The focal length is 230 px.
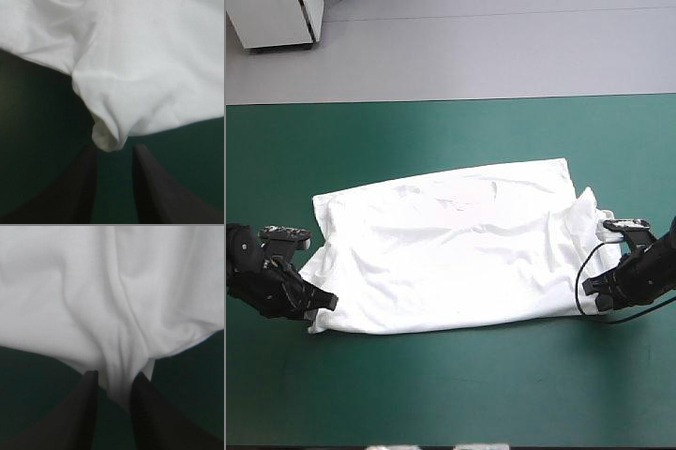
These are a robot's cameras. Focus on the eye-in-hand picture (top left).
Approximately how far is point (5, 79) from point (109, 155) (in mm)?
97

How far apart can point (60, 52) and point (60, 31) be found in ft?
0.045

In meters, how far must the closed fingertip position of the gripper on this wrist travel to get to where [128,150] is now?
0.071

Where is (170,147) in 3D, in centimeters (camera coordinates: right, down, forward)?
(4.9, 3.0, 19.5)

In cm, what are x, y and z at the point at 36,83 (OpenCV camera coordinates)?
(-5.4, -2.1, 16.6)

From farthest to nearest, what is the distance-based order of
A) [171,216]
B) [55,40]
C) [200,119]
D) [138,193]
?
[200,119]
[55,40]
[138,193]
[171,216]

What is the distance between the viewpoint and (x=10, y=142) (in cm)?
17.8

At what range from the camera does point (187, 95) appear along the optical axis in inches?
6.88

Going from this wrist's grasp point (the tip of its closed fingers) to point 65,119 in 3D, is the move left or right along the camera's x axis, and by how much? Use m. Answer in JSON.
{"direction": "left", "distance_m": 0.038}

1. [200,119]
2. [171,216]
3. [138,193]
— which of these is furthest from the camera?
[200,119]

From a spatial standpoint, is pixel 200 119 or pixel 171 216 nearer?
pixel 171 216

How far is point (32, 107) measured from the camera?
0.561 feet

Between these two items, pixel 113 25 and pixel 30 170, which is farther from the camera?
pixel 30 170

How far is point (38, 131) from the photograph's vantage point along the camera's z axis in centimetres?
17.7

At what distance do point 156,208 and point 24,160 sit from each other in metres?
0.142

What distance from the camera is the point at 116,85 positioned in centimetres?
16.1

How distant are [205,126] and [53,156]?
0.126 m

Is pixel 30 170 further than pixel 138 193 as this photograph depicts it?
Yes

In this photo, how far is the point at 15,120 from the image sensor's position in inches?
6.79

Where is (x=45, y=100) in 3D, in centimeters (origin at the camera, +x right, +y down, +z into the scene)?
(-4.9, -0.8, 17.0)

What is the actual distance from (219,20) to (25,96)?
15.1 centimetres

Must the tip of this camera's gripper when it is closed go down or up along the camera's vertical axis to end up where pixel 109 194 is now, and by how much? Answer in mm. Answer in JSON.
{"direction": "down", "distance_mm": 45}

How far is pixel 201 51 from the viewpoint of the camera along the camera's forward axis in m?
0.171

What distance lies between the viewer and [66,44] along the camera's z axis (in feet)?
0.503

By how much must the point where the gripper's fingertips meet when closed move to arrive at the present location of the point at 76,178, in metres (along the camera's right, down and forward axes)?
(-0.016, -0.002, -0.036)

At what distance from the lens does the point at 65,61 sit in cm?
15.9

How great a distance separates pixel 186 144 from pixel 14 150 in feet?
0.450
